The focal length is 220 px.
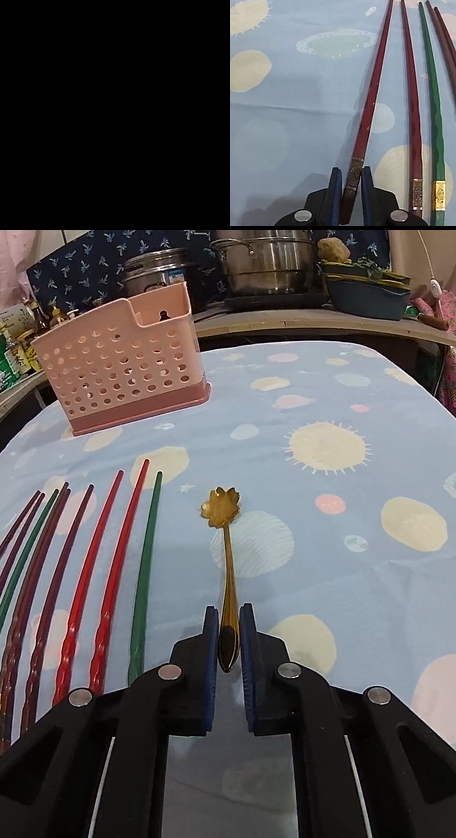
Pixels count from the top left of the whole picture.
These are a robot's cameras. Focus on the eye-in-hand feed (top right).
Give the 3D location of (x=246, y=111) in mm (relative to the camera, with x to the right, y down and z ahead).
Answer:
(-75, -1, 160)

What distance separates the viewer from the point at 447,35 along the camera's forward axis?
0.197 metres

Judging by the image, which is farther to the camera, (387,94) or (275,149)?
(387,94)

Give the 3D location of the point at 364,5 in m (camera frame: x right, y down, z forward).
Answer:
(0.023, -0.118, 0.222)

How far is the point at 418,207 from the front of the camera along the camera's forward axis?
12.3cm

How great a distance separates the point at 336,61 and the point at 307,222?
0.139 m

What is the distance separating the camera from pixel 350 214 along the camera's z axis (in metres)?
0.122

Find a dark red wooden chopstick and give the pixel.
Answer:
(374, 92)

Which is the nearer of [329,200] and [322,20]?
[329,200]

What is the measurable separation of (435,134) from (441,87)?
1.78 inches

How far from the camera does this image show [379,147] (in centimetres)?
14.5

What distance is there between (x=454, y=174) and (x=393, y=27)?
14.8 cm

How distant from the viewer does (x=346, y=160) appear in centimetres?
14.1

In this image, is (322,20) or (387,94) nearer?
(387,94)

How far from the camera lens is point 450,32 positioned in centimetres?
20.3

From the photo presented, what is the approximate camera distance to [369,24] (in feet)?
0.673

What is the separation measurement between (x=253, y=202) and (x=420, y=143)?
0.392 feet

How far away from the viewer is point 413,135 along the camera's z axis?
0.148m
